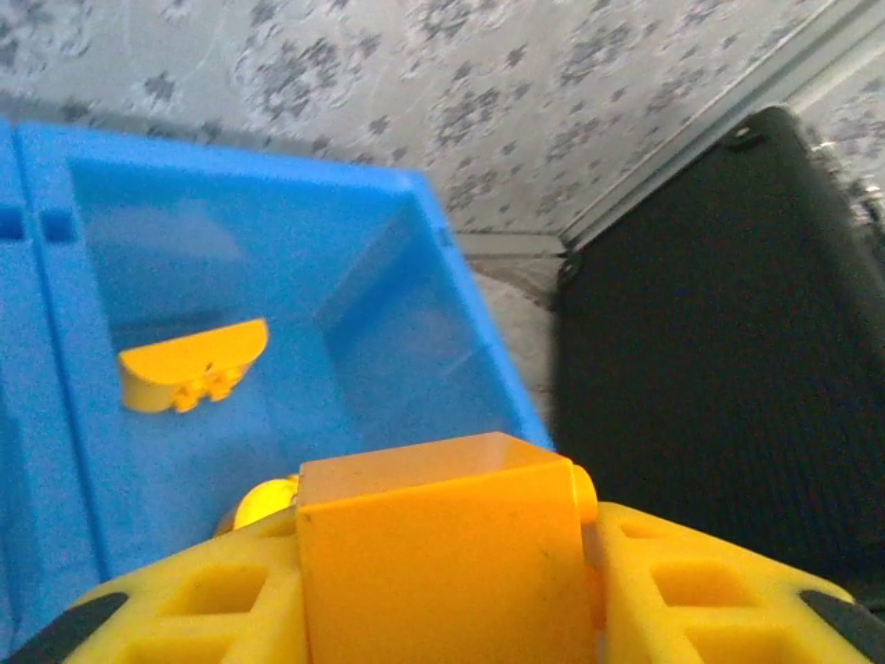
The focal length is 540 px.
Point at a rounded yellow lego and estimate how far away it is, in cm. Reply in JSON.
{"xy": [190, 367], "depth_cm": 22.7}
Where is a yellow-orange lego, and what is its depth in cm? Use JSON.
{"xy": [440, 534], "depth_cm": 7.0}
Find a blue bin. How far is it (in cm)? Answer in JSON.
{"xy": [85, 457], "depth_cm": 12.3}
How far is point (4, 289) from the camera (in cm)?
13.0
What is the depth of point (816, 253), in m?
0.261
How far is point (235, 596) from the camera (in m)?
0.062
